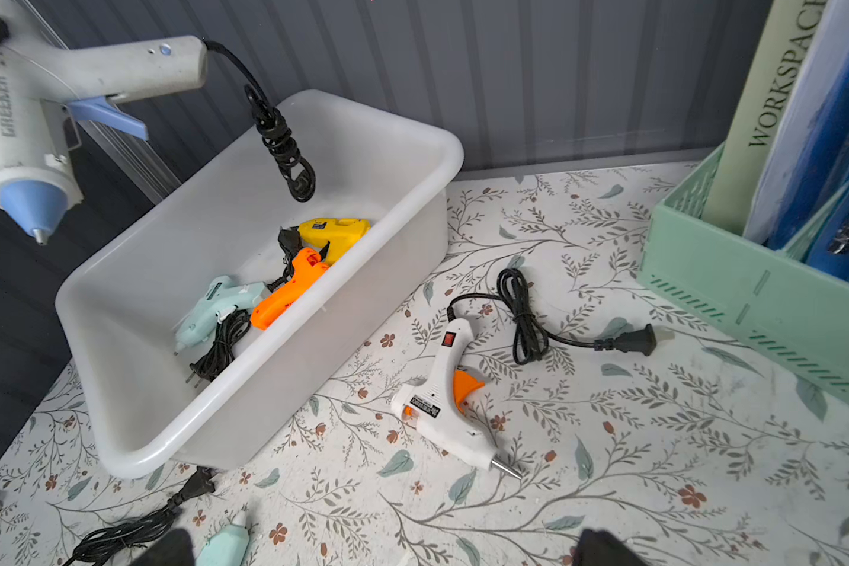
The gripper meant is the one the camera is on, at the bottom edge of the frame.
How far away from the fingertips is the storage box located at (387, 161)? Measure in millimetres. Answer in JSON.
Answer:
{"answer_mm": 436}
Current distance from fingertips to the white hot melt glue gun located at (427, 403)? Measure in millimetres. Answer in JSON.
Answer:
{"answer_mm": 266}
